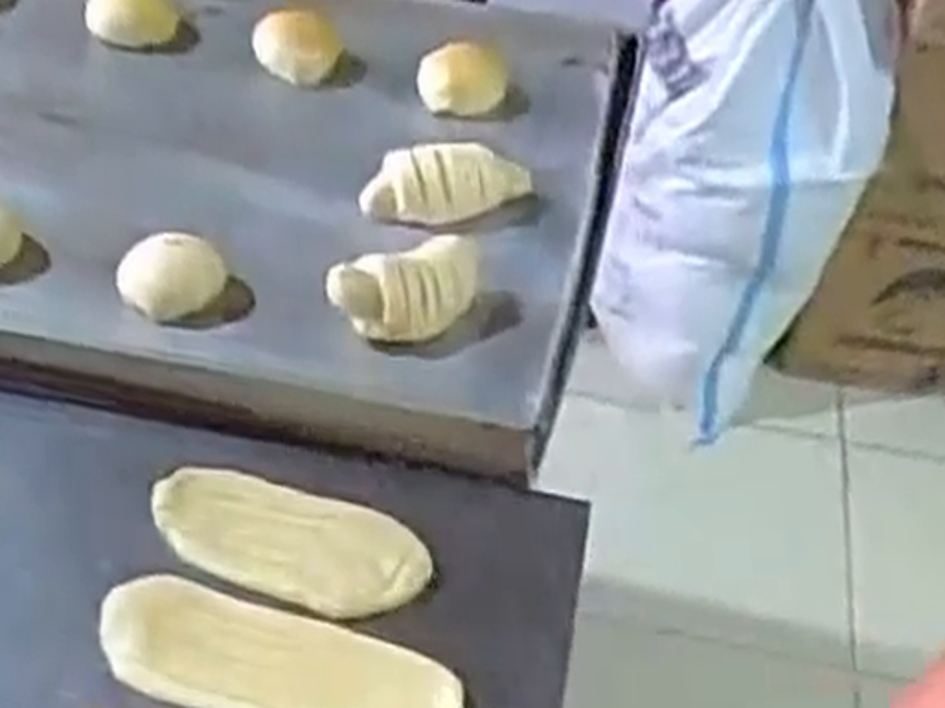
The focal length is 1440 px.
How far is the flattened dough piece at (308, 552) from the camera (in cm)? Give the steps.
Endpoints: (151, 492), (429, 583)
Real span ≈ 13.8 cm
Span in the image = √((429 - 151)² + (583 - 492)²) = 293 px
Depth = focal length × real span / span in the image = 1440 × 13.8 / 293 = 67.8 cm
